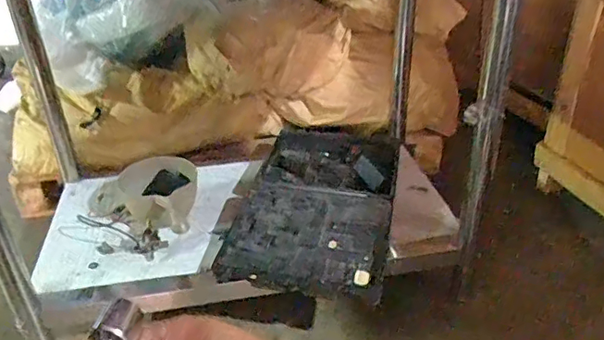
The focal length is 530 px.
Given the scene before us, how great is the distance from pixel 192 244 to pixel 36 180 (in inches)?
22.24

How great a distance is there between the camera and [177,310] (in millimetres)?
1011

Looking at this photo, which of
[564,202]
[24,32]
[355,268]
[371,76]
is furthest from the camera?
[371,76]

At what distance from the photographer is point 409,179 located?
1.275 m

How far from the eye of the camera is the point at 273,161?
1294mm

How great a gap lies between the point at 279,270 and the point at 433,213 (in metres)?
0.367

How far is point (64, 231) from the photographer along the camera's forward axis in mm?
1132

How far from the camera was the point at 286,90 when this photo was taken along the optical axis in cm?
135.5

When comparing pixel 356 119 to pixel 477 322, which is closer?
pixel 477 322

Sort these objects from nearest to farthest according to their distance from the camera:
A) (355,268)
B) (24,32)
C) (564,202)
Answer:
(355,268) → (24,32) → (564,202)

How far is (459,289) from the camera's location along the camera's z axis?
3.443 ft

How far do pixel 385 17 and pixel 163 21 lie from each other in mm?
612

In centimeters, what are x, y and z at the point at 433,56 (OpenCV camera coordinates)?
(40.5, -35.1, 162.5)

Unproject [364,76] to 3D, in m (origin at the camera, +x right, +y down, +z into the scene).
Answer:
(0.167, -0.248, 1.397)

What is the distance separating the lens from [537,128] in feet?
4.965

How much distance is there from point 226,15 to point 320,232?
596 millimetres

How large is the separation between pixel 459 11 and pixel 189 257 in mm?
1039

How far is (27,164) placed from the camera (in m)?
1.331

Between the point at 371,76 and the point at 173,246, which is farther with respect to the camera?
the point at 371,76

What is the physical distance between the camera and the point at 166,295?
0.997 m

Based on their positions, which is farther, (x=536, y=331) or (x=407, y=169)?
(x=407, y=169)

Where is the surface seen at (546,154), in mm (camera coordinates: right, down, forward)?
(636, -41, 1371)

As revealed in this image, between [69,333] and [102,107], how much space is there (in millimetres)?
546
